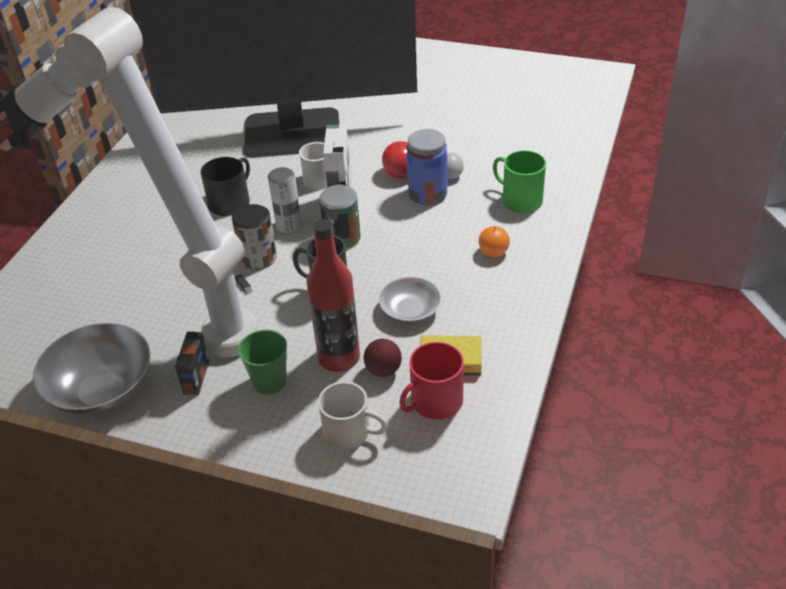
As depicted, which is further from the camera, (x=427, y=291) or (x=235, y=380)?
(x=427, y=291)

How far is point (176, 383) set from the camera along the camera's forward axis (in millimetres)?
1640

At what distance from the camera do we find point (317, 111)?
222.1cm

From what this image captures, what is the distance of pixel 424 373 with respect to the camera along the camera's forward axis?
159.7 centimetres

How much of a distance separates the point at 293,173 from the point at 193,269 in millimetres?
377

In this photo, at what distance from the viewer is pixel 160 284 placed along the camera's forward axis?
182.4cm

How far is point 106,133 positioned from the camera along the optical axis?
10.000 feet

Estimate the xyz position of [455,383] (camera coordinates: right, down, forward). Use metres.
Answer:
(0.100, 0.143, 1.510)

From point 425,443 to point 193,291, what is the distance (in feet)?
1.887

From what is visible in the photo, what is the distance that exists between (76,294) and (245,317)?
36.5cm

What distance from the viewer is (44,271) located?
6.130ft

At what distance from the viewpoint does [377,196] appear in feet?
6.538

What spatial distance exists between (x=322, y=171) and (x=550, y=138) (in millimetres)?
527

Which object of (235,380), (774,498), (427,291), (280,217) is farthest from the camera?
(774,498)

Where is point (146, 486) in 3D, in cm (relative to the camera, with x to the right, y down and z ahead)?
(-35.8, 27.9, 137.0)

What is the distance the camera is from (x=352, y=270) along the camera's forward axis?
6.003 feet

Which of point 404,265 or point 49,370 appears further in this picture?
point 404,265
